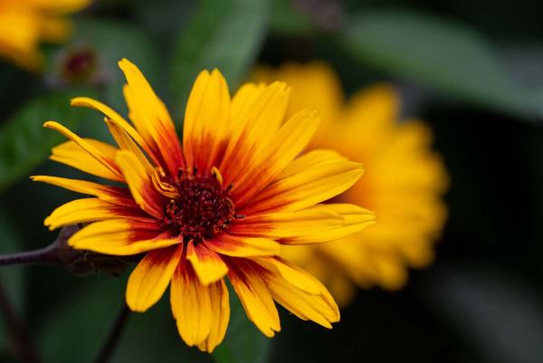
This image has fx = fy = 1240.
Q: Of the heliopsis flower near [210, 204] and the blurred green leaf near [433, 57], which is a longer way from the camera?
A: The blurred green leaf
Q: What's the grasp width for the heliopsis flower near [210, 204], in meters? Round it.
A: Around 0.07 m
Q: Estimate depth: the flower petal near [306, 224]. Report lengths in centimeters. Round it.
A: Around 24 cm
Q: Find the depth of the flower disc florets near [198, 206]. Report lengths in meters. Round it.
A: Around 0.26 m
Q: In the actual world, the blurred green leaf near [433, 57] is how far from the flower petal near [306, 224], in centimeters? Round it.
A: Around 16 cm
